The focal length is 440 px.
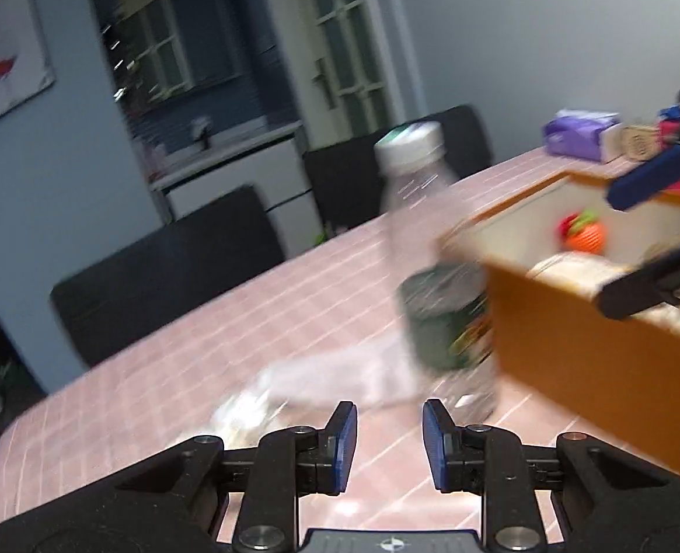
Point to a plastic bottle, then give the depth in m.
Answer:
(436, 280), 0.254 m

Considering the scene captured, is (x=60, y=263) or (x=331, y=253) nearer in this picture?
(x=331, y=253)

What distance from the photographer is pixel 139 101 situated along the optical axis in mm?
2008

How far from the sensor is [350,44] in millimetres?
1594

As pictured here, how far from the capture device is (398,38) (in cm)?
118.3

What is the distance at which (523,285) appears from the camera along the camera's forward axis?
274mm

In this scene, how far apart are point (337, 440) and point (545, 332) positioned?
0.720ft

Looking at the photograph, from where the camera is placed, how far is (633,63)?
24.85 inches

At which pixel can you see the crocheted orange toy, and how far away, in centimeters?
(585, 232), 40.6 centimeters

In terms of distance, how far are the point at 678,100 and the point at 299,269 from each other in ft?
2.39

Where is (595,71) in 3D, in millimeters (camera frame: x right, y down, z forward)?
(511, -439, 721)

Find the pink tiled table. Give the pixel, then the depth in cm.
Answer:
(202, 349), 54.1 cm

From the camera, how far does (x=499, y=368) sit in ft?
1.12

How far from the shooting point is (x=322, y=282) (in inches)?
23.62

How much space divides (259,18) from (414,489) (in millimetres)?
2233

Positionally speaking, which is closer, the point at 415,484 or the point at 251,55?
the point at 415,484

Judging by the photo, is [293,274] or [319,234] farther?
[319,234]

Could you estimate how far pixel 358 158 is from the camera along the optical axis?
826mm

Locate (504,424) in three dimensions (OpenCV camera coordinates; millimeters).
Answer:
(124, 113, 305)

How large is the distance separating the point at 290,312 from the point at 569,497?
1.621 feet

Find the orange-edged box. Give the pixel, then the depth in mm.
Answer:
(623, 360), 219 mm
